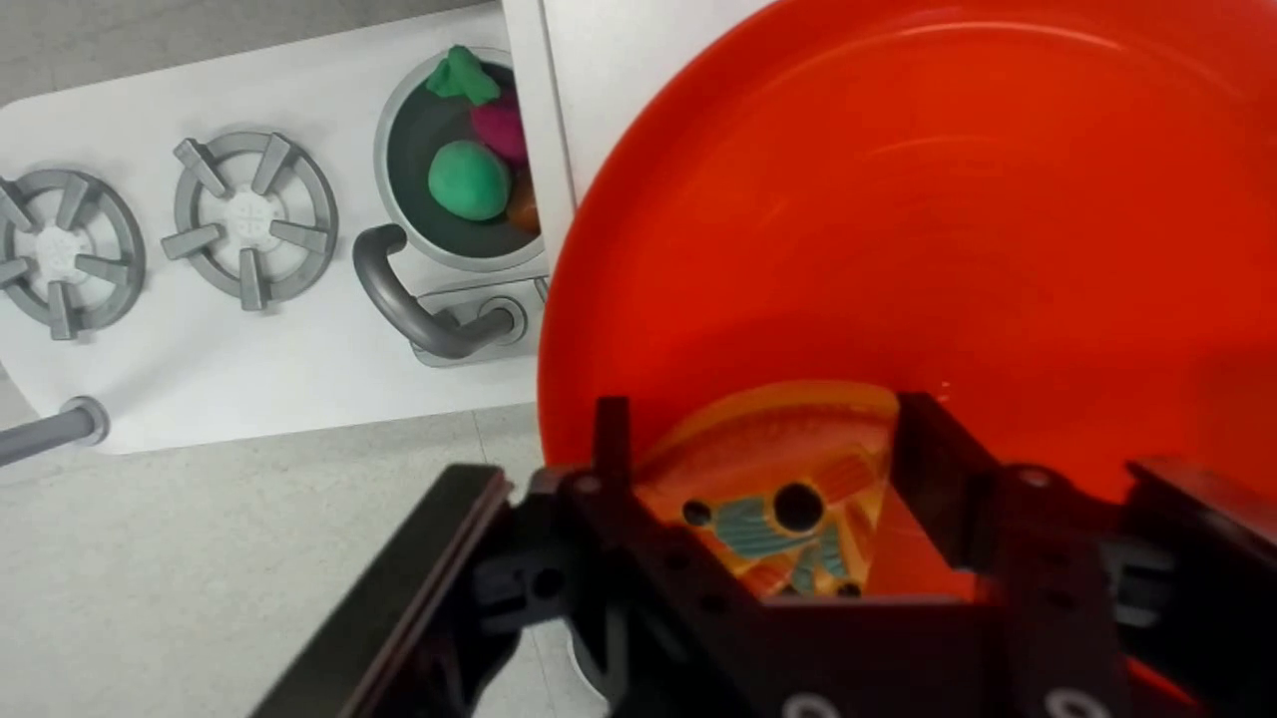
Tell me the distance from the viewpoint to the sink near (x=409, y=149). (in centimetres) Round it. 57
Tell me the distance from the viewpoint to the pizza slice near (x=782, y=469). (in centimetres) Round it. 17
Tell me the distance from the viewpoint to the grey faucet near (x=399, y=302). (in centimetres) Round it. 42
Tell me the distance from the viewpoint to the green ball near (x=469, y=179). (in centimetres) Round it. 57
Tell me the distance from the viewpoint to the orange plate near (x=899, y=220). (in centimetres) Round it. 17
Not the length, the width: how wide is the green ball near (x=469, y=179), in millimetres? 66
